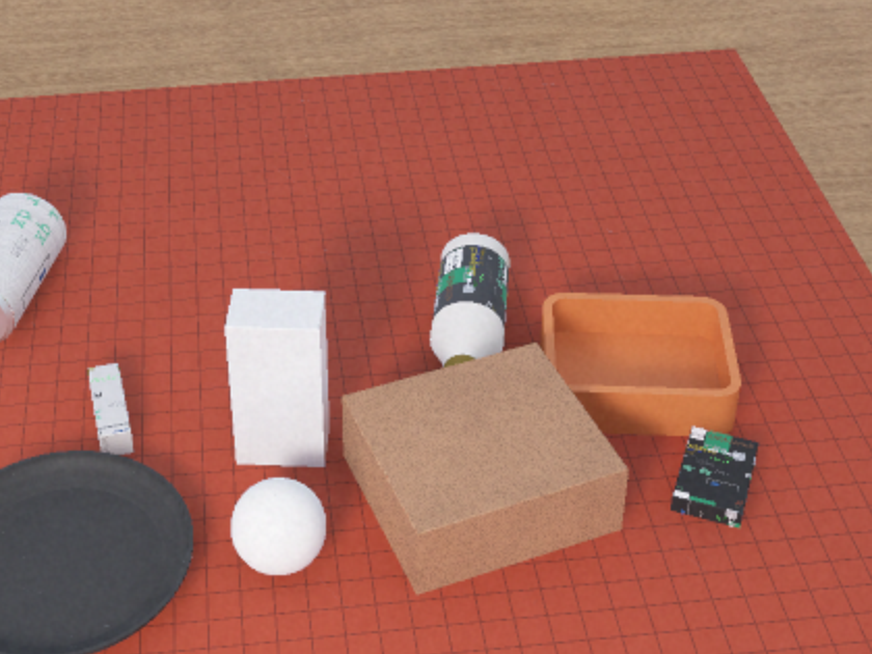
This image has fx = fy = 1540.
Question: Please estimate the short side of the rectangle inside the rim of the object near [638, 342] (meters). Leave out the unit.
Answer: 0.097

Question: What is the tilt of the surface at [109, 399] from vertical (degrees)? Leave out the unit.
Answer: 90

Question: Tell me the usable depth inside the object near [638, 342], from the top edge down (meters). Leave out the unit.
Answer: 0.033

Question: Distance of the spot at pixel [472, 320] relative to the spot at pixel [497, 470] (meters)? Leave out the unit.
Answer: 0.159

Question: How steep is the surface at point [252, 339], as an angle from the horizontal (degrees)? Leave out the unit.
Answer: 89

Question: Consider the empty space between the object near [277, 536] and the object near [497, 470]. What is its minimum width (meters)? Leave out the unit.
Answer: 0.041

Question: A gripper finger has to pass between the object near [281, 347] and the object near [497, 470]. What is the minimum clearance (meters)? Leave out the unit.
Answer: 0.012

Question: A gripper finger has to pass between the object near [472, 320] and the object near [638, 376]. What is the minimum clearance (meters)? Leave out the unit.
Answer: 0.028

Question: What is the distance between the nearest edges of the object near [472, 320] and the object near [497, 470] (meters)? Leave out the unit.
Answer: 0.005

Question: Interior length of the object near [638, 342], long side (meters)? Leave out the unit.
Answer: 0.125

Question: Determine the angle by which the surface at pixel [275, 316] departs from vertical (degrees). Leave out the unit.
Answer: 90

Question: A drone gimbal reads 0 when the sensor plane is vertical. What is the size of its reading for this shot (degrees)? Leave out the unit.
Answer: 41

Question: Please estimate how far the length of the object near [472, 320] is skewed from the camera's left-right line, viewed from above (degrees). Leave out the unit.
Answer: 85

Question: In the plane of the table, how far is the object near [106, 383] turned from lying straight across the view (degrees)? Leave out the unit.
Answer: 73

